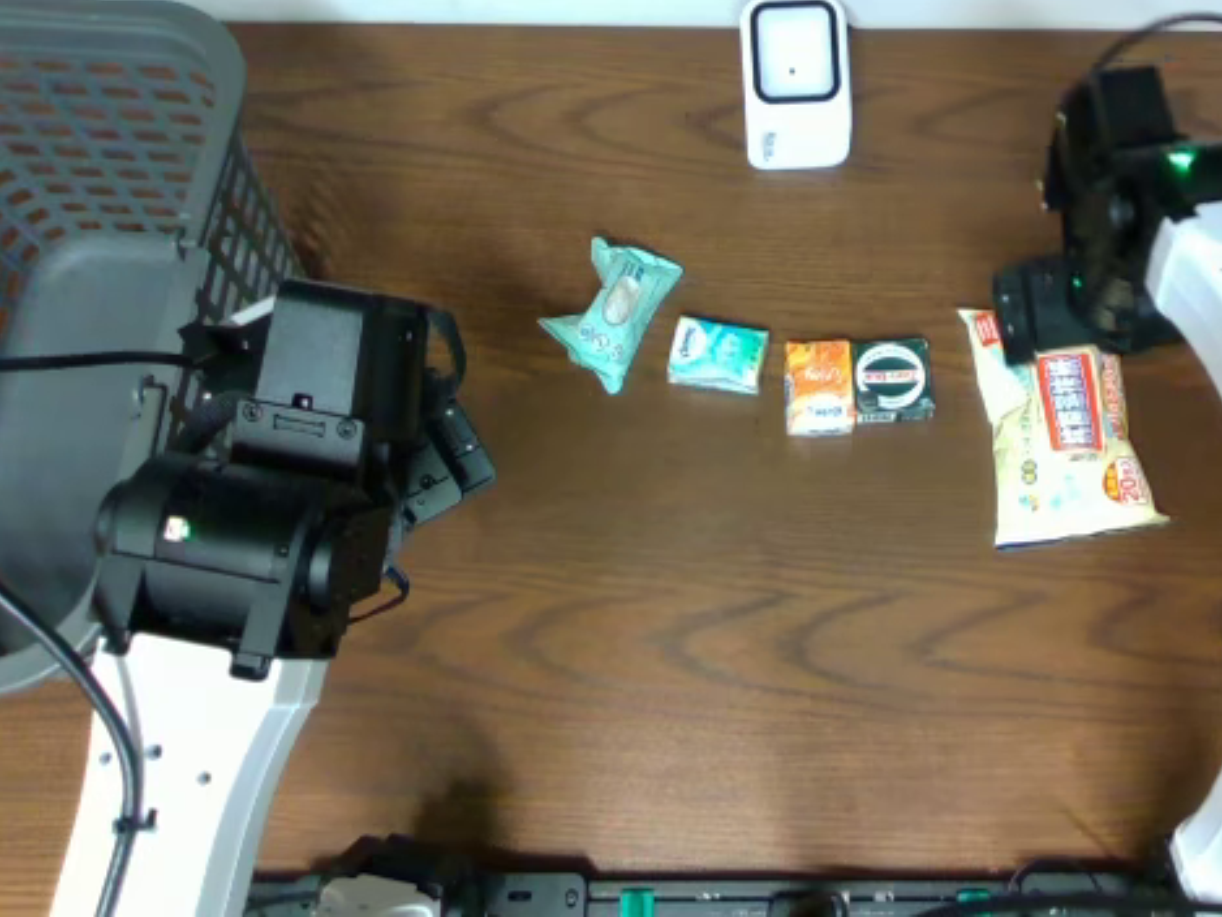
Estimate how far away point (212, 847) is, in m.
0.40
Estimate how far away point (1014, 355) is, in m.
0.80
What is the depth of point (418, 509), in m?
0.59
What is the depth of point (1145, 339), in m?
0.78
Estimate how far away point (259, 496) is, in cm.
41.2
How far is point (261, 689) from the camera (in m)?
0.40
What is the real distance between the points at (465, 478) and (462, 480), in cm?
0.2
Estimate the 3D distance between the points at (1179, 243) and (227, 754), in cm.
46.5
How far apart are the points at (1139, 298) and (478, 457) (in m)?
0.39
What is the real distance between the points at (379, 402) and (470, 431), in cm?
13.4
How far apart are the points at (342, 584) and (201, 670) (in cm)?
5.6
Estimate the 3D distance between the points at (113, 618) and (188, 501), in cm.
4.5
